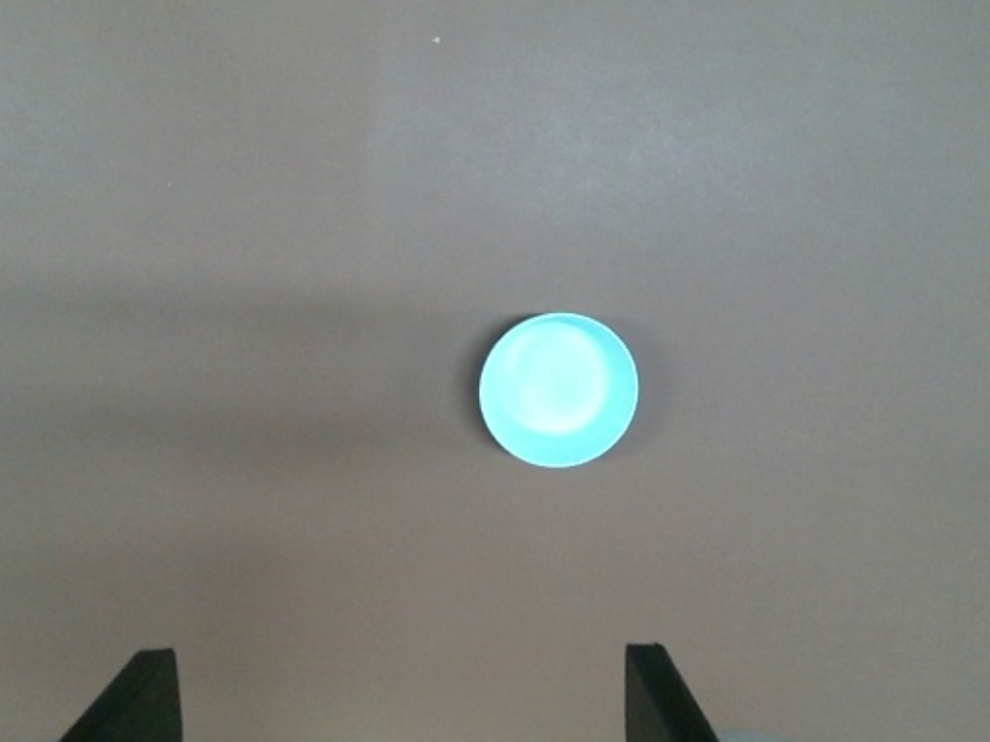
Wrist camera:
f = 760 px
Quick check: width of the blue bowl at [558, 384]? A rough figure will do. Just about 0.12 meters.
